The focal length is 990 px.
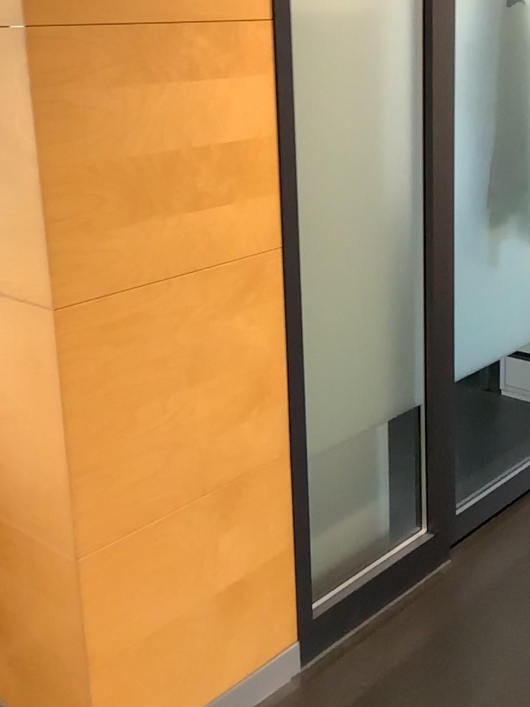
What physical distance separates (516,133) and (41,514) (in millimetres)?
1892

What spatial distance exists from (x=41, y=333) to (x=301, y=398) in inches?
32.5

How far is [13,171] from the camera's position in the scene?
186 cm

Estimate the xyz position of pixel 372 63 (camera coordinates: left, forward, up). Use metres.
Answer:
(-0.27, 2.42, 0.73)

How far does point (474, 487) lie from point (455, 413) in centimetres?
64

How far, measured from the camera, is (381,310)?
8.53 feet

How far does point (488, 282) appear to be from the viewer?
9.99 ft

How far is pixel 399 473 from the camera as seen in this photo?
3.39 m

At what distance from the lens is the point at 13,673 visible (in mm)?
2276

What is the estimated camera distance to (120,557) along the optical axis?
2065 millimetres

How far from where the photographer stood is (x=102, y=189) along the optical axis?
6.04 ft

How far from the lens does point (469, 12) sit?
9.12 feet

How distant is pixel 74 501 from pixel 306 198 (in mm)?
917

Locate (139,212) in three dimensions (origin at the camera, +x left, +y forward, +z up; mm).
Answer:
(243, 1912, 273)

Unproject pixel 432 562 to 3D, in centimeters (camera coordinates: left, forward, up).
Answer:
(-49, 296, -61)

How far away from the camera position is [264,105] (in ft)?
6.87
